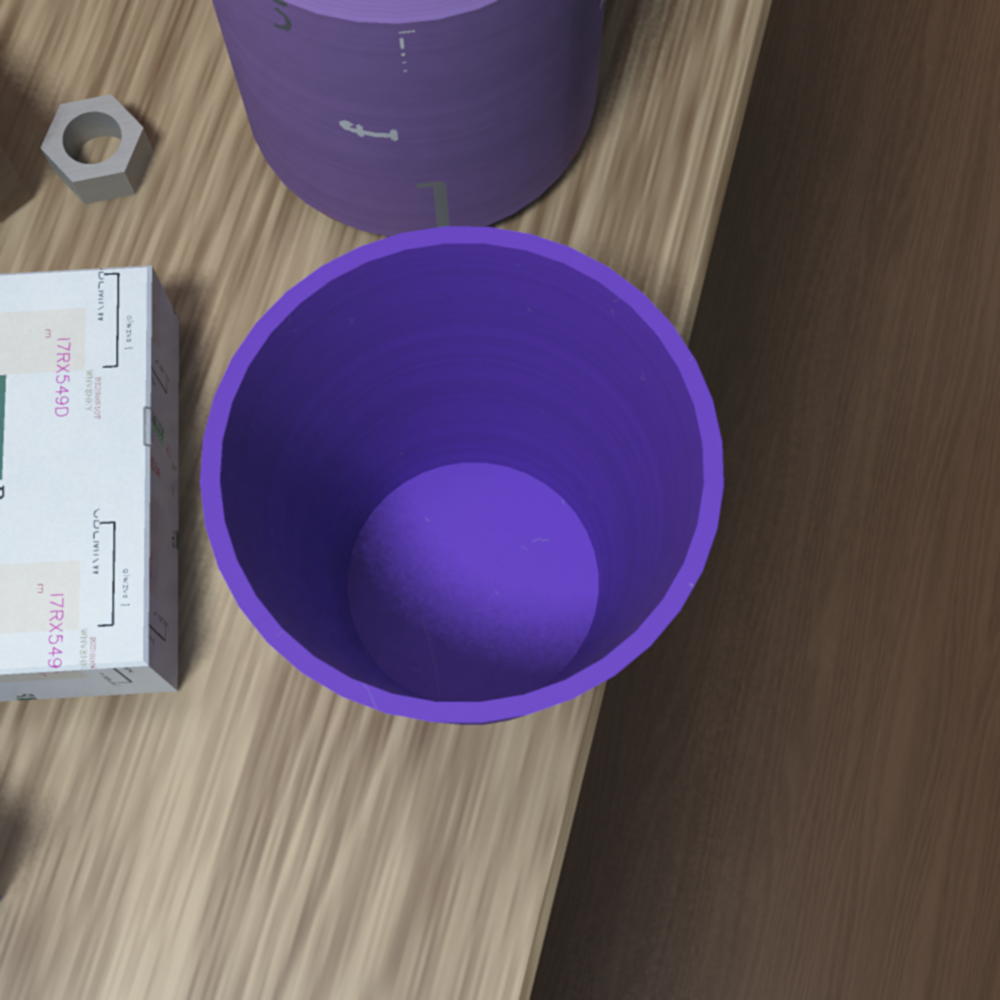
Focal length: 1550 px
Input: The nut at 87,127 width, in meters?
Output: about 0.024 m
Input: The cup at 461,474 width, in meters?
Output: about 0.080 m
